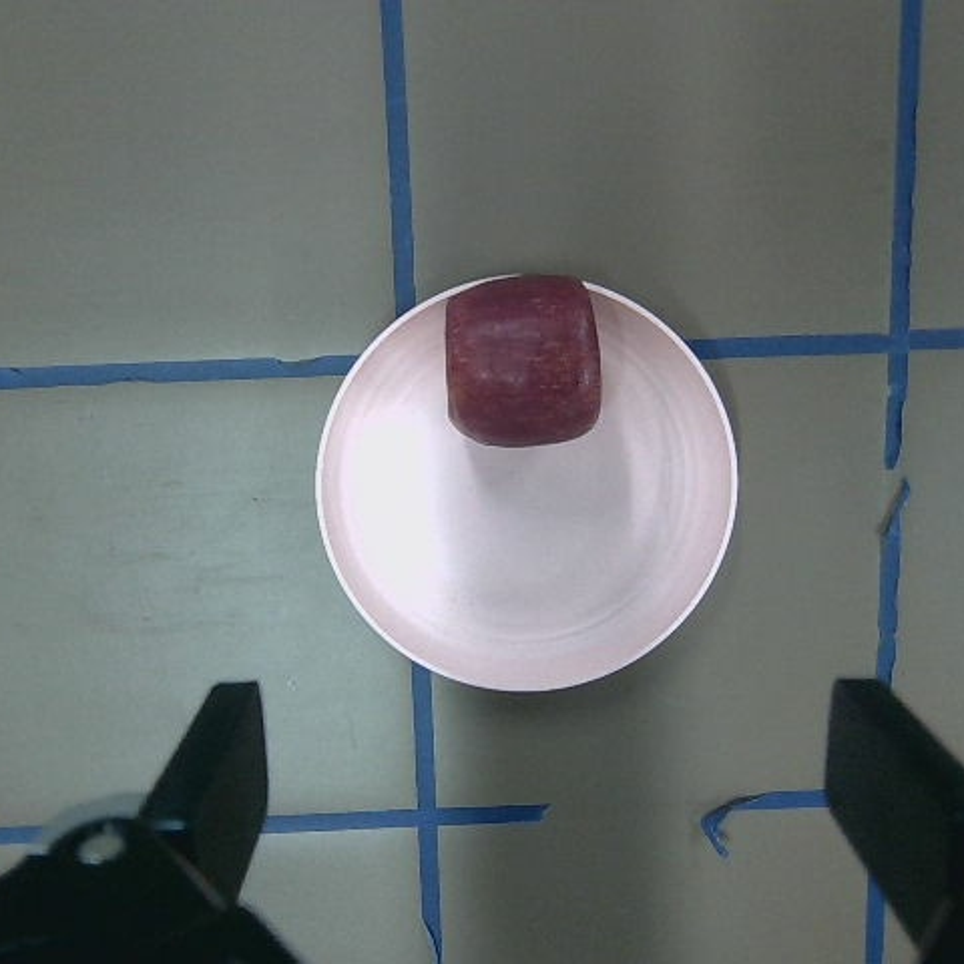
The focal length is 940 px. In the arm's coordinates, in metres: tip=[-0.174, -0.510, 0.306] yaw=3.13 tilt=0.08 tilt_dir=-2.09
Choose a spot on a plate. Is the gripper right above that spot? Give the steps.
Plate: pixel (515, 567)
Where the gripper would land: (489, 475)
Gap right in the image ≈ 0.012 m
Gap up in the image ≈ -0.047 m
Image right, in the arm's axes = (cos(yaw), sin(yaw)) = (cos(3.13), sin(3.13)) = (-1.000, 0.012)
Image up, in the arm's axes = (-sin(yaw), cos(yaw)) = (-0.012, -1.000)
Move = gap right × image right + gap up × image up = 0.012 × (-1.000, 0.012) + (-0.047) × (-0.012, -1.000) = (-0.011, 0.047) m
Target = tip + move = (-0.174, -0.510) + (-0.011, 0.047) = (-0.185, -0.463) m
Distance to move = √((-0.011)² + 0.047²) = 0.048 m
Lined up (within 0.02 m)? 0.048 ≥ 0.02, so no
